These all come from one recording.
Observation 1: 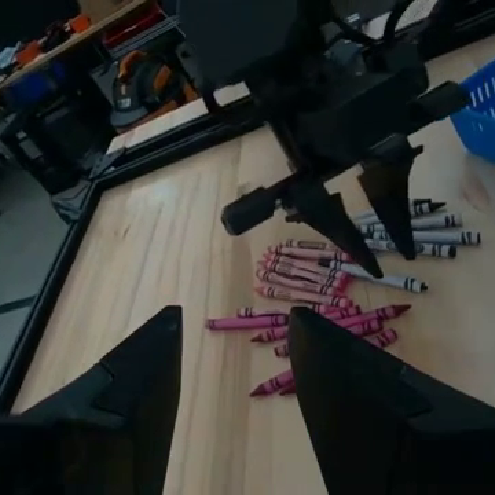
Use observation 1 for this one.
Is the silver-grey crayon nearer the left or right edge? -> right
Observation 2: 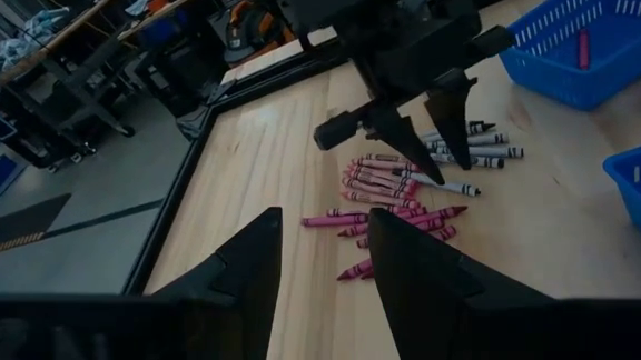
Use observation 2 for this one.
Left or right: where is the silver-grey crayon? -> right
